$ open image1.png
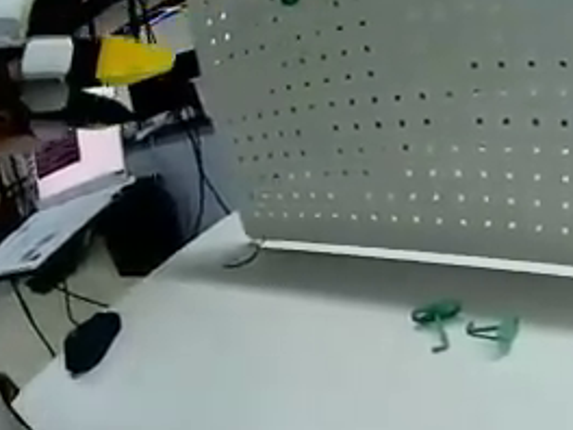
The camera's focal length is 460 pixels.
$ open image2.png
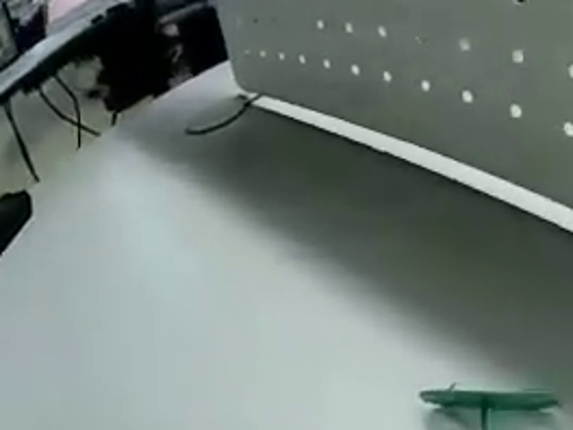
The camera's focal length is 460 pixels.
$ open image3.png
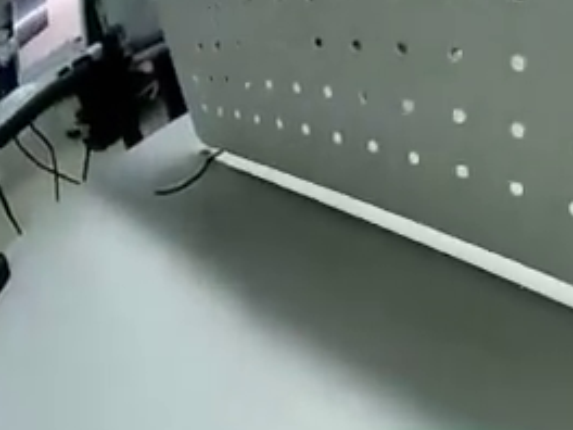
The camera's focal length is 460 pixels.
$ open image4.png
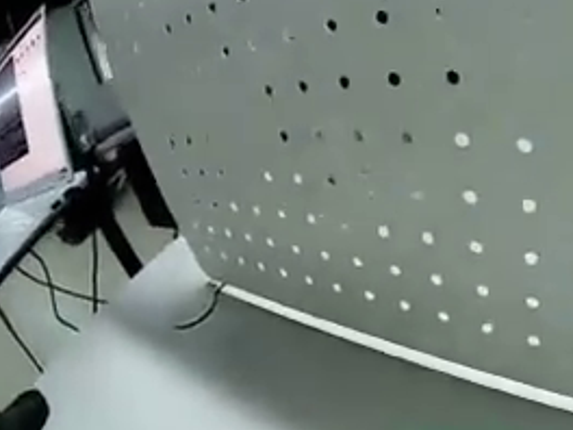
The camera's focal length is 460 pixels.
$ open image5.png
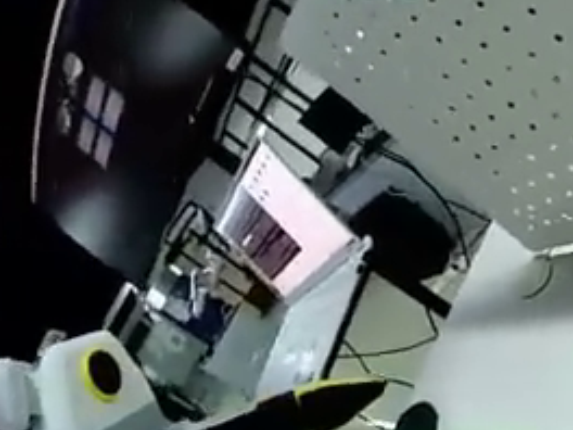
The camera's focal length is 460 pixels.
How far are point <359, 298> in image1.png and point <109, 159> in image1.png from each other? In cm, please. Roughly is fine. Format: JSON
{"answer_cm": 57}
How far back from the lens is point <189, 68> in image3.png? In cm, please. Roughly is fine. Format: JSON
{"answer_cm": 34}
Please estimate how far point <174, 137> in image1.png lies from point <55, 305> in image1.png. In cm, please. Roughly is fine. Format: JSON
{"answer_cm": 150}
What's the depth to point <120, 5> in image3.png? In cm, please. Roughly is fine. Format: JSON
{"answer_cm": 439}
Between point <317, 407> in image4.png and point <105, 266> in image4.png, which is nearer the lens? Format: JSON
{"answer": "point <317, 407> in image4.png"}
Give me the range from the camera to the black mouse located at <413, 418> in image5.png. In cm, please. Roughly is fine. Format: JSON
{"answer_cm": 46}
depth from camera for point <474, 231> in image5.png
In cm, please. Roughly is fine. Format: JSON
{"answer_cm": 253}
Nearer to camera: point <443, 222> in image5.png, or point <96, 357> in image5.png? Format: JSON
{"answer": "point <96, 357> in image5.png"}
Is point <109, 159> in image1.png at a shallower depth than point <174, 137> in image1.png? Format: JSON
{"answer": true}
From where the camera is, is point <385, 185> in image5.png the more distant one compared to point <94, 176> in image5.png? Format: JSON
{"answer": true}
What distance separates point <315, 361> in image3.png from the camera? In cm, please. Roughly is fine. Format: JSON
{"answer_cm": 19}
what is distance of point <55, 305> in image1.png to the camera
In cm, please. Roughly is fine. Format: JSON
{"answer_cm": 301}
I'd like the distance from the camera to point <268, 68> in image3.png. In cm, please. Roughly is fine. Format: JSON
{"answer_cm": 26}
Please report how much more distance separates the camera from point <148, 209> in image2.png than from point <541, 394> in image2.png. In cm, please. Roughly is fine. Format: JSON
{"answer_cm": 18}
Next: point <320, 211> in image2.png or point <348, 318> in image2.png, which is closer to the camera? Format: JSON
{"answer": "point <348, 318> in image2.png"}
